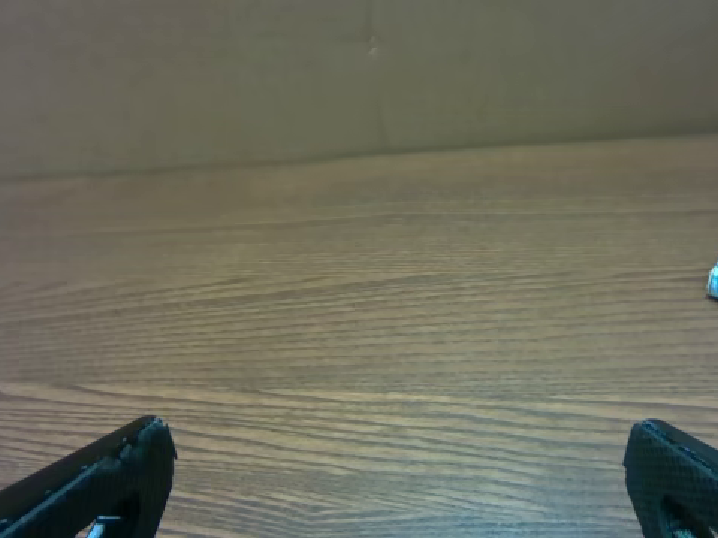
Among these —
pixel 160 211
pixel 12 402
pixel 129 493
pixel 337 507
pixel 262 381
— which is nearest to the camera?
pixel 129 493

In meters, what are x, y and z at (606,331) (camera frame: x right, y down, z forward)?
(0.160, 0.040, 0.300)

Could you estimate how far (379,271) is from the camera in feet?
1.317

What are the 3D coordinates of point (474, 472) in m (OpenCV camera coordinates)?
(0.059, 0.103, 0.241)

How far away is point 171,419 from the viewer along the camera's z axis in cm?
31.0

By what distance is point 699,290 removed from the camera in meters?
0.314

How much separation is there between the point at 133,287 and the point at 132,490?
0.399m

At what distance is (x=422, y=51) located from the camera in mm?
524

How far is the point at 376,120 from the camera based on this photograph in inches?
23.05

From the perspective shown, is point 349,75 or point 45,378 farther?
point 349,75

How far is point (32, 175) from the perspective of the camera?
0.745 metres

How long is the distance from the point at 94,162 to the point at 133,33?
212mm

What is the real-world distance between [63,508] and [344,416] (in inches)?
8.89

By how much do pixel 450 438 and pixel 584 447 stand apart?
6.8 centimetres

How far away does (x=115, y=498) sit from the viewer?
0.081 m

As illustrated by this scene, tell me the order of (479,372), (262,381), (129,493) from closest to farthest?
(129,493) < (479,372) < (262,381)

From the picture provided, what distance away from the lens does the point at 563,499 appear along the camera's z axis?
0.220 m

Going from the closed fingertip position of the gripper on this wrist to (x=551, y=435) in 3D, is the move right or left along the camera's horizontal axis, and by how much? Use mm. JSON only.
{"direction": "right", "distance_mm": 94}

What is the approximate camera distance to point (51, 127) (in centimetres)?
68.3

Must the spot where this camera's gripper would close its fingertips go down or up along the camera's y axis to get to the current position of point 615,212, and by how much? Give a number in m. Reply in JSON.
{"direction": "up", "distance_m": 0.084}

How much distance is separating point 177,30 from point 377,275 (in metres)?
0.389

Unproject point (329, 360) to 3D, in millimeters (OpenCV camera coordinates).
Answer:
(-18, 61, 326)

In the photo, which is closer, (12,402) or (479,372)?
(479,372)

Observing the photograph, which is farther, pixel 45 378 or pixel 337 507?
pixel 45 378

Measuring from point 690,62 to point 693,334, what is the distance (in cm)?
35.0

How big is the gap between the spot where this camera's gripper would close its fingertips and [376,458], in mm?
178

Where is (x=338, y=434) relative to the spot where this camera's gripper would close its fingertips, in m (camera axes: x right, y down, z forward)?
(-0.018, 0.059, 0.182)
